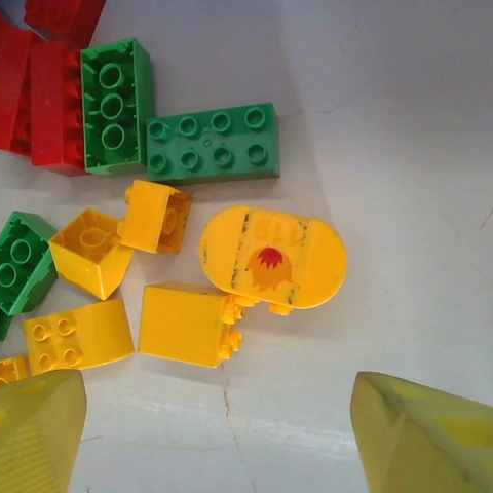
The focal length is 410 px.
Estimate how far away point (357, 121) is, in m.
0.191
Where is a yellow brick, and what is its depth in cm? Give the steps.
Pixel: (88, 336)
Edges: (28, 351), (129, 326)
Span in pixels = √((129 − 28)² + (351 − 326)²) = 104 px
Physical span ≈ 5.7 cm
Distance from the camera = focal length × physical span / span in pixels = 410 × 5.7 / 104 = 22.5 cm
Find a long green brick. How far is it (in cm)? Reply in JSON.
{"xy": [15, 274], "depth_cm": 21.7}
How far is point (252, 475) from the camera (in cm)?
20.2
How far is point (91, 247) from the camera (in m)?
0.204
